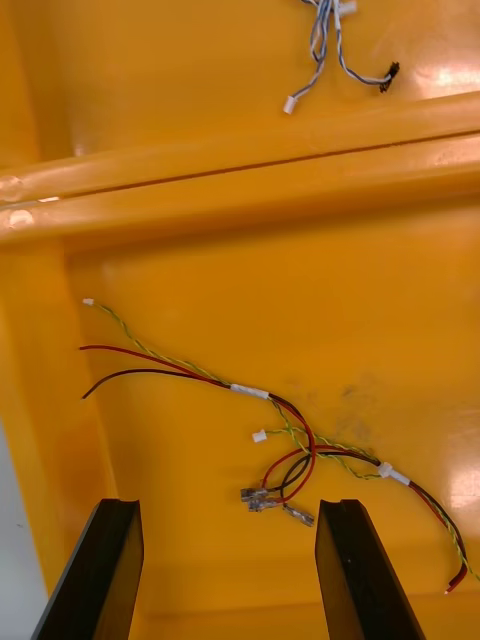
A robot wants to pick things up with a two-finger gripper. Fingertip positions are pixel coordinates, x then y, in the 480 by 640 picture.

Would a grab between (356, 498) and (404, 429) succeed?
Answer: Yes

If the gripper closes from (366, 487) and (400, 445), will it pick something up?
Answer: Yes

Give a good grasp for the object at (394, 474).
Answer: [[366, 496], [406, 439]]

